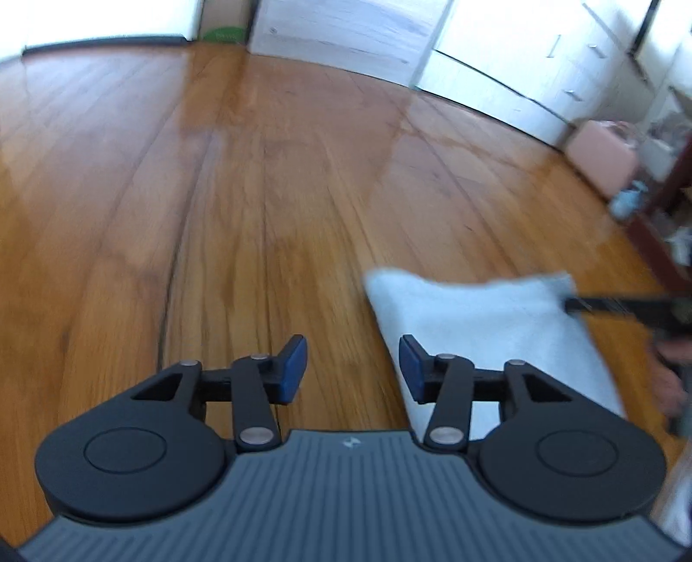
Depth-wise, the surface at (403, 170) or the wooden floor at (268, 181): which comes first?
It's the wooden floor at (268, 181).
I want to know how far the surface at (538, 353) is from the camera. (Unit: centimeters)
Around 24.0 centimeters.
Please tell me the depth of the surface at (531, 355) as seen from the camera. (Unit: centimeters)
It's roughly 23.5 centimeters from the lens.
Please estimate how far the wooden floor at (268, 181) lies from the surface at (502, 232). (Unit: centimeters)
It's about 28.3 centimeters.
